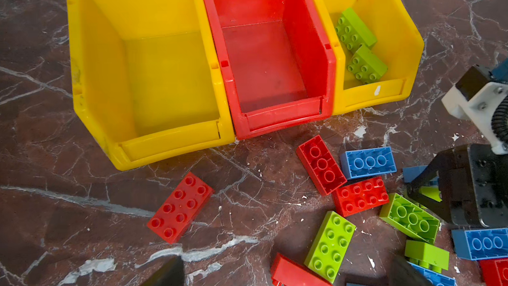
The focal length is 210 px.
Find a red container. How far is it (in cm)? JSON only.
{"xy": [275, 52], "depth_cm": 30.7}
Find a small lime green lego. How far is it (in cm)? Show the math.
Pixel: (402, 214)
Endpoints: (385, 204), (436, 234)
Apparent span = √((436 - 385)² + (234 - 204)²) = 59 px
Real span ≈ 7.1 cm
Distance = focal length × real span / apparent span = 210 × 7.1 / 59 = 25.3 cm
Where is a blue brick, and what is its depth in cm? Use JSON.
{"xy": [481, 243], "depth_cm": 26.2}
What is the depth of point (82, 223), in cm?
21.9
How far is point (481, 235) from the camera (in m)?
0.273
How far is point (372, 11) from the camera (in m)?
0.305
